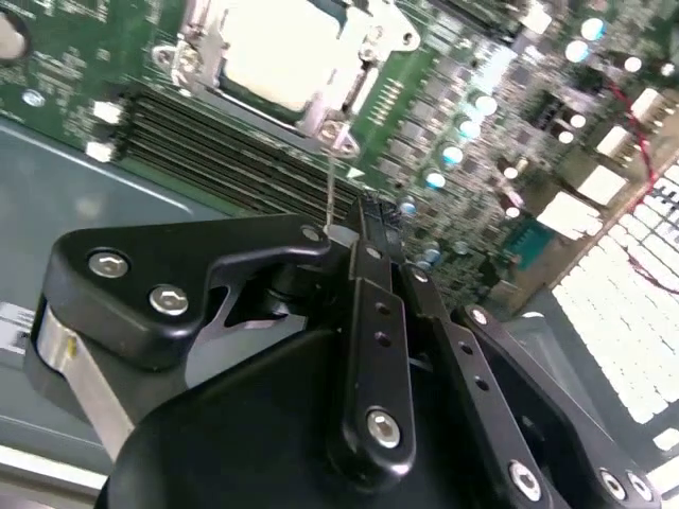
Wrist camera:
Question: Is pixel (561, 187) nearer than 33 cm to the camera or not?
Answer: Yes

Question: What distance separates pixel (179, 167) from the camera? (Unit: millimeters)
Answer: 213

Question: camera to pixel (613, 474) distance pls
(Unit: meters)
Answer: 0.078

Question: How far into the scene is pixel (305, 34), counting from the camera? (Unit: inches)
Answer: 6.9

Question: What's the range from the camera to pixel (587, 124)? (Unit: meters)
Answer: 0.193

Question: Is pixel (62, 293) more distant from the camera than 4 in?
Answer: No

